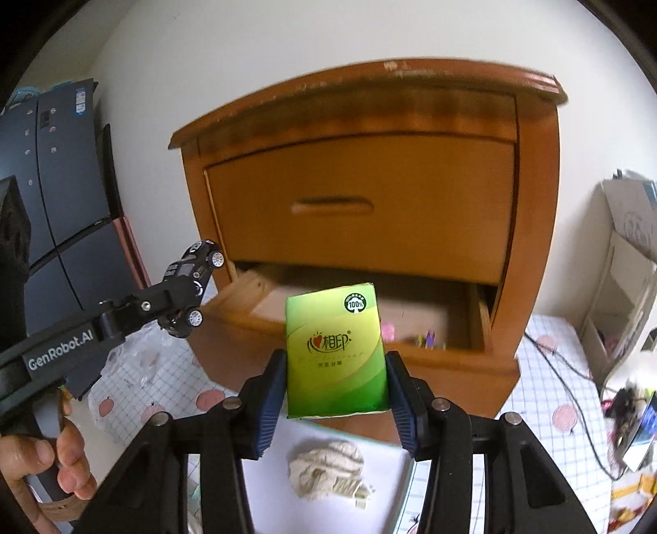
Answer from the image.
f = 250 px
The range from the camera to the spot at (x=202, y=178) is 30.9 cm.
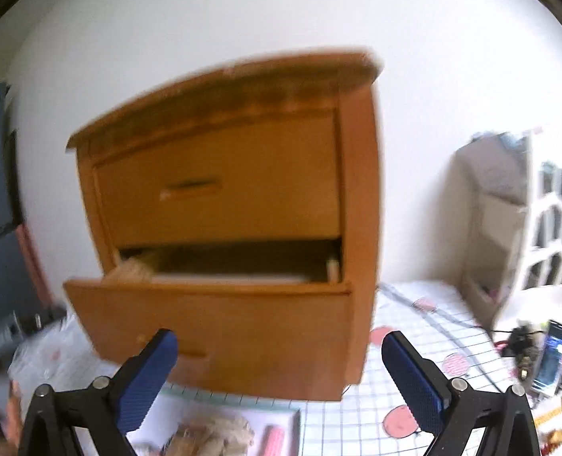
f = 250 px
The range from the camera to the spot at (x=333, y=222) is 29.1 cm.
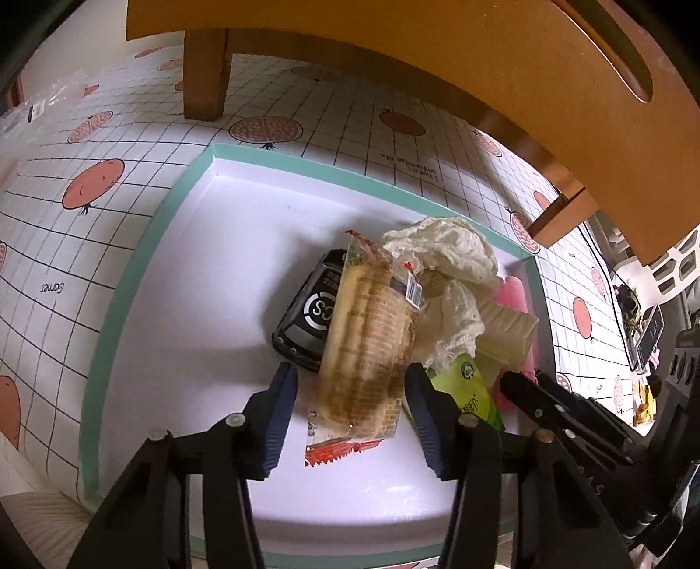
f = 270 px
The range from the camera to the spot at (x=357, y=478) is 12.5 cm.
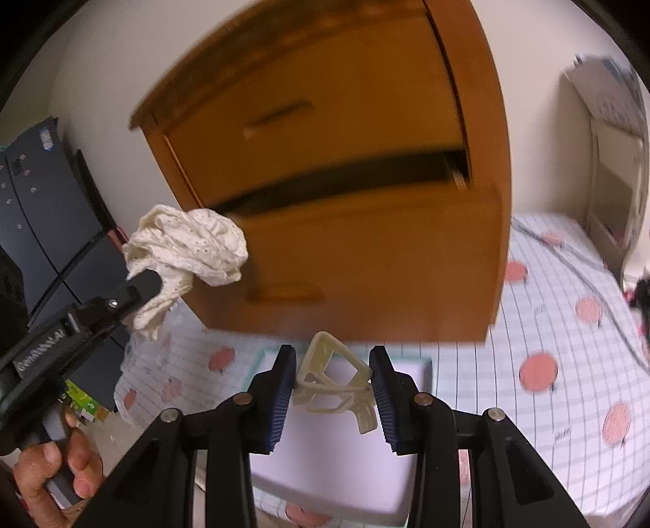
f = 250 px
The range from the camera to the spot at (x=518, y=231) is 47.0 cm.
